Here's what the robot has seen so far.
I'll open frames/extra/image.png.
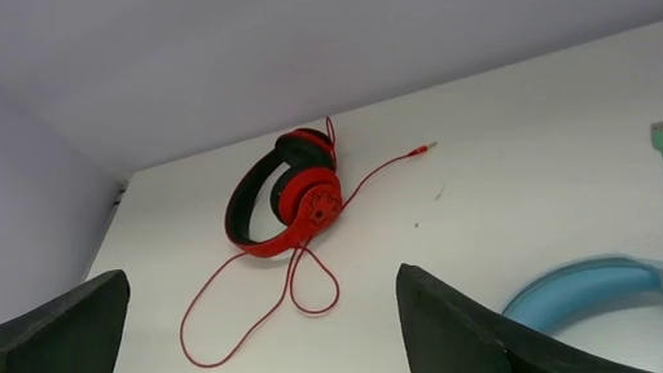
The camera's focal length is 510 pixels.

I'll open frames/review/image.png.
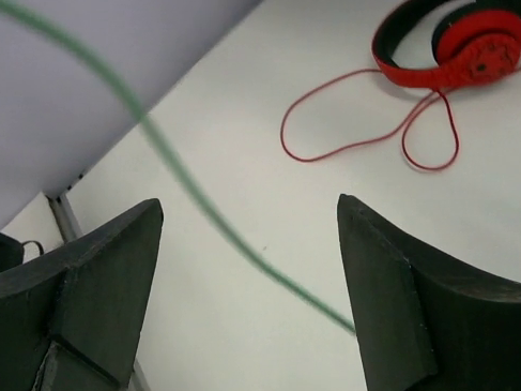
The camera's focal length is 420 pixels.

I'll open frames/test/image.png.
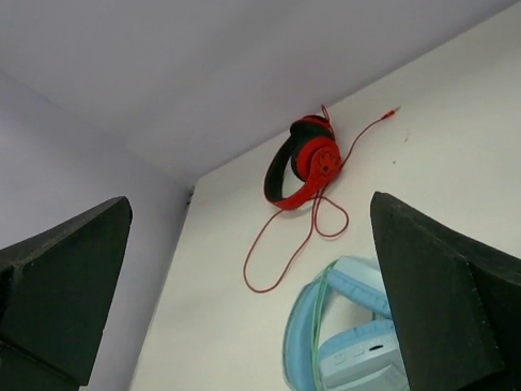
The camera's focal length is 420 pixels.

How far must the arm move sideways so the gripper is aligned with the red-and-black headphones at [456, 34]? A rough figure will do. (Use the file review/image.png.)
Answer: 20 centimetres to the right
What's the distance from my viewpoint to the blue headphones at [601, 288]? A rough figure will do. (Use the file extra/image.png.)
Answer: 41 centimetres
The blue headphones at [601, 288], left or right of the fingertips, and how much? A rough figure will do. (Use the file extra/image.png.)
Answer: 27 centimetres to the right
